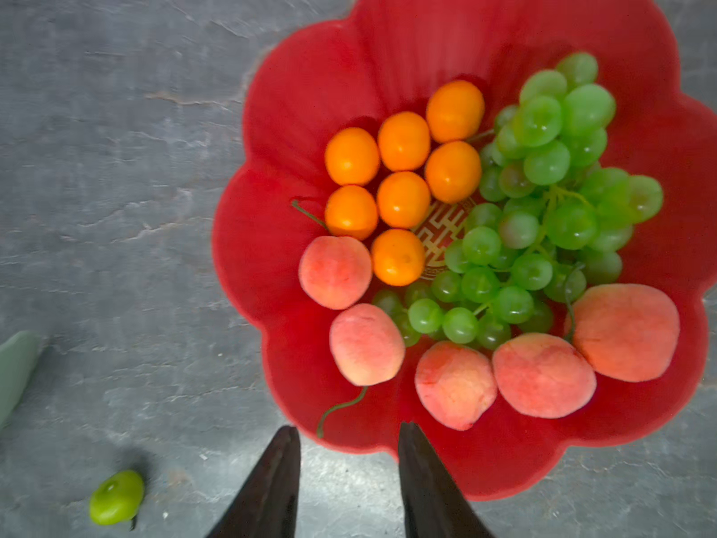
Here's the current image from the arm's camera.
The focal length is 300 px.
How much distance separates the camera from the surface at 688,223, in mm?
149 millimeters

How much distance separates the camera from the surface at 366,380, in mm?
163 millimeters

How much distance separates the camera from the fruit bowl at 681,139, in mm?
146 millimeters

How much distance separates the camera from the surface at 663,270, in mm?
155 millimeters

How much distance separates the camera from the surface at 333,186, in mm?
199 millimeters

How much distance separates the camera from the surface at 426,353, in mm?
173 millimeters

